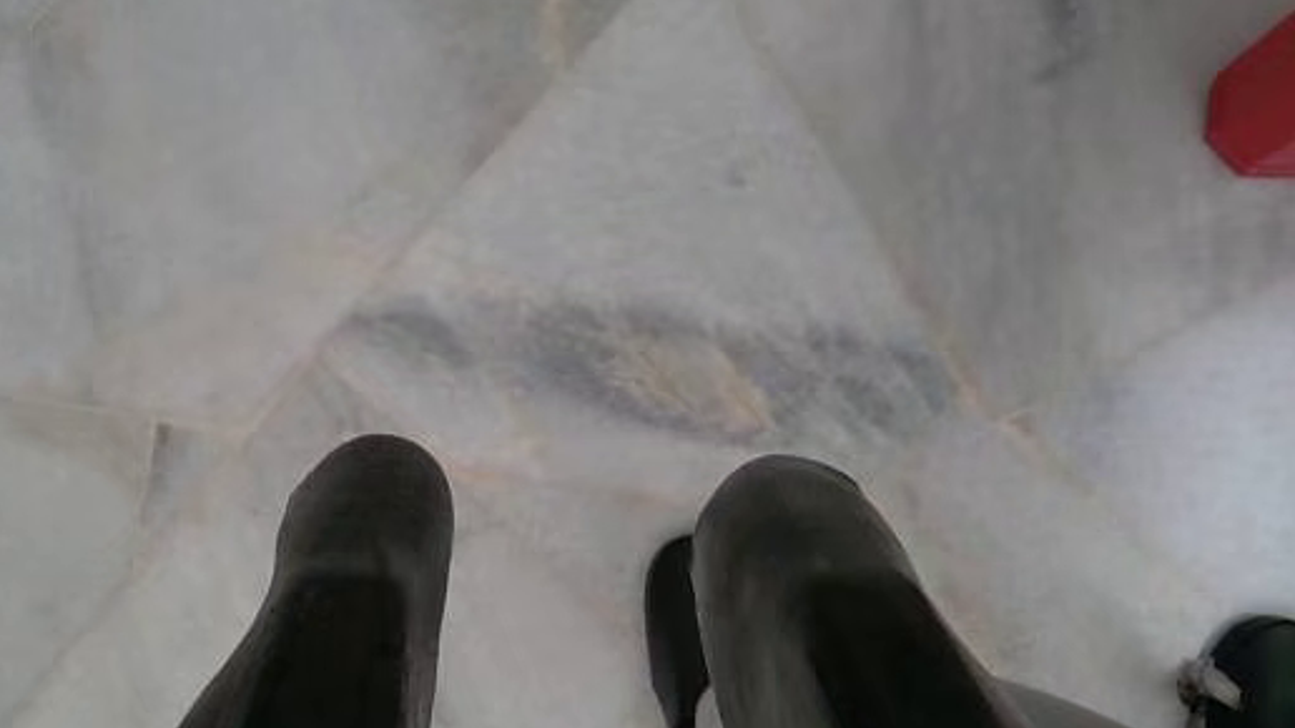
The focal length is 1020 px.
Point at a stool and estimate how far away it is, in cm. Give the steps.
Position in the image: (1258, 99)
Edges: (1249, 46), (1249, 176)
Apparent size = 176 - 46 = 130 px
Physical size ~ 7.1 cm
Distance from the camera = focal length * physical size / apparent size = 1020 * 7.1 / 130 = 55.7 cm
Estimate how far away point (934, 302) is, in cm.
61.5
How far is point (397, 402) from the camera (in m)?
0.67
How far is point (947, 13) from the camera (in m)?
0.62
